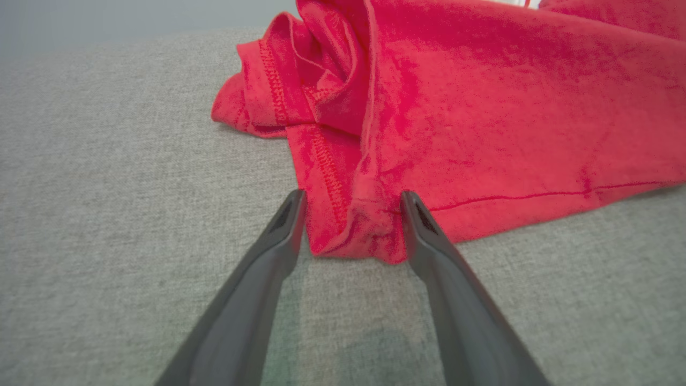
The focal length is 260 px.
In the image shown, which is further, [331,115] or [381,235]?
[331,115]

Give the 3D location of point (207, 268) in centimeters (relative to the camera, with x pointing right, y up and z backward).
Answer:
(-5.0, -3.1, -9.6)

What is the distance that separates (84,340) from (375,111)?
0.13 meters

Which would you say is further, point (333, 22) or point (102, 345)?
point (333, 22)

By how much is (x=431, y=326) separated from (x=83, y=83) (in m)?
0.24

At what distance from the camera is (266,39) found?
130 millimetres

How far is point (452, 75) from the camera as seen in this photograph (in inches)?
4.86

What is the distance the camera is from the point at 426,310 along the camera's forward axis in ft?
0.29

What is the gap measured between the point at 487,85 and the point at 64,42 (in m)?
0.34

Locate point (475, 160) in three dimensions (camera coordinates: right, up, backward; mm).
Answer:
(57, 10, -112)

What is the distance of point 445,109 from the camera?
11.8 centimetres

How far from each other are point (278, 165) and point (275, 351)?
0.242 feet

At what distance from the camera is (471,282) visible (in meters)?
0.07

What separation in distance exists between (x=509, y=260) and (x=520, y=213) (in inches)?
0.81

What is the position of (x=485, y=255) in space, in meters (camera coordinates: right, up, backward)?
(0.054, -0.027, -0.098)

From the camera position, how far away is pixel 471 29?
12.1 cm

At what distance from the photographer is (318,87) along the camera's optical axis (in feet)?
0.41

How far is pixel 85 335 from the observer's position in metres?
0.08

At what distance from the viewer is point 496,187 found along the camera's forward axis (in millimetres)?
108

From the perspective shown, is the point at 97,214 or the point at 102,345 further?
the point at 97,214

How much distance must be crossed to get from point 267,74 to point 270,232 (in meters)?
0.08
